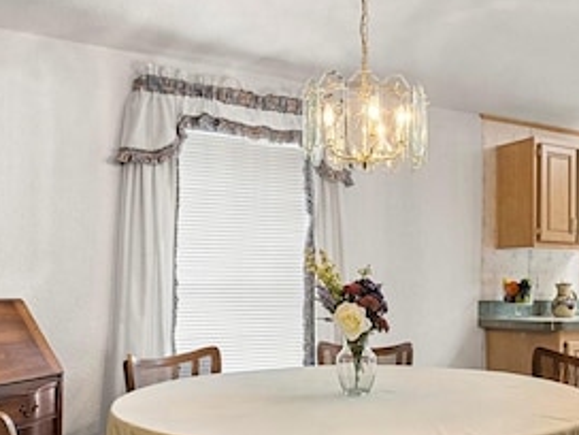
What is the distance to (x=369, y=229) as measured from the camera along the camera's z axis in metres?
4.15

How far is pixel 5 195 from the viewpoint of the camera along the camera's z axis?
326cm

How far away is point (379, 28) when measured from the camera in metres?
3.36

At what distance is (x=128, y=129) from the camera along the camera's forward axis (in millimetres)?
3511

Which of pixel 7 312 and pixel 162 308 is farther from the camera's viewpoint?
pixel 162 308

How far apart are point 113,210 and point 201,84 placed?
0.80m

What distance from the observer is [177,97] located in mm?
3606

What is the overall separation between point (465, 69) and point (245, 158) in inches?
53.1

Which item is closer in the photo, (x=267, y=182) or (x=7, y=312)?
(x=7, y=312)

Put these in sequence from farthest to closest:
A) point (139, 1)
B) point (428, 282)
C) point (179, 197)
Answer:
1. point (428, 282)
2. point (179, 197)
3. point (139, 1)

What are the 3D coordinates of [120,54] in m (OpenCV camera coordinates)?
(-0.83, -0.81, 3.58)

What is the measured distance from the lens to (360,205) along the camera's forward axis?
13.6 feet

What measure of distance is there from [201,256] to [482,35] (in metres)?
1.87

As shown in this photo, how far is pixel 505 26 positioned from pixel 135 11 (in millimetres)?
1771

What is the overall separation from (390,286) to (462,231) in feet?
2.32

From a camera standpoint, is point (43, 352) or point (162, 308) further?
point (162, 308)

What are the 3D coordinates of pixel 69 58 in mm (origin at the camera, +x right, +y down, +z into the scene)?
(-1047, -754, 3466)

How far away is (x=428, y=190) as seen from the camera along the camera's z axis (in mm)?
4390

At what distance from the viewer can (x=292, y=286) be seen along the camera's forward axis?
12.7 ft

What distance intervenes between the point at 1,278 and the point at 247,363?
131 cm

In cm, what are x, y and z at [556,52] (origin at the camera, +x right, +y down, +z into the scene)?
(148, -91, 365)

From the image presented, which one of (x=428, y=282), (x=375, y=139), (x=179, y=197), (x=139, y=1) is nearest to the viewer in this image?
(x=375, y=139)

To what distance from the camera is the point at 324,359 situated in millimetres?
3329
